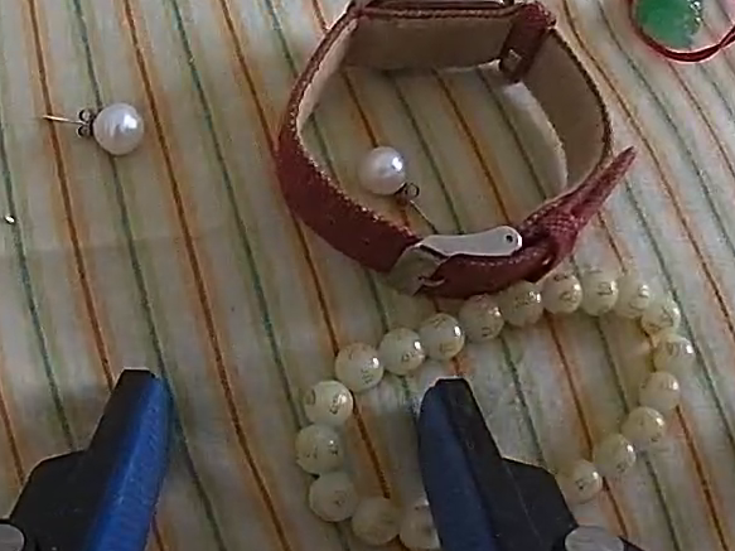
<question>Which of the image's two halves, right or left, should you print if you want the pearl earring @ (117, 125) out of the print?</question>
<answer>right</answer>
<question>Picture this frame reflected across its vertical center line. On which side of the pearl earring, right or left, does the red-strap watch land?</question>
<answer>left</answer>
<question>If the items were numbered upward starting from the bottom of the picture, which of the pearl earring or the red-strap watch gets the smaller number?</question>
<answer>the pearl earring</answer>
